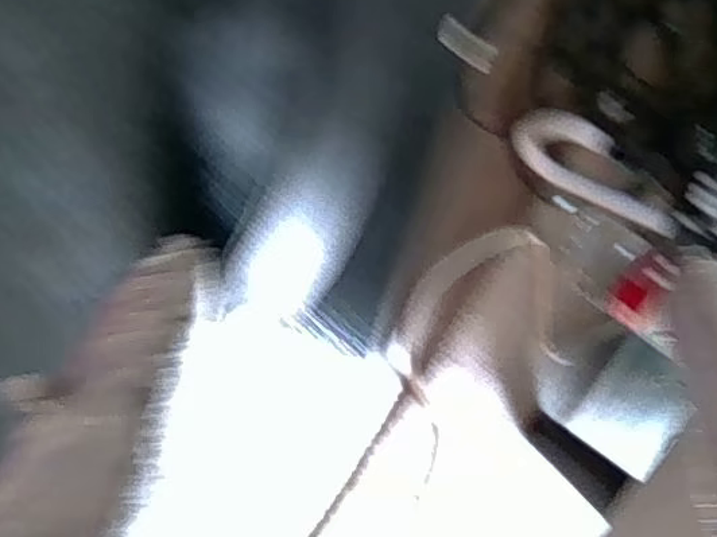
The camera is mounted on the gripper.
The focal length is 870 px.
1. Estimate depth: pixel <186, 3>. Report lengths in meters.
0.198
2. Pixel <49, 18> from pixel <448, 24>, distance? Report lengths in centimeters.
12.5
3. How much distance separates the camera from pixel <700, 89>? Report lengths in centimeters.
67.6
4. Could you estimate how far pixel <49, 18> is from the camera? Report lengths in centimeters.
17.7
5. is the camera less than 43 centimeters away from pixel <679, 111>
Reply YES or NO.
NO.
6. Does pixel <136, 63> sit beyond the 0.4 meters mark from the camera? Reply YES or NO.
NO.
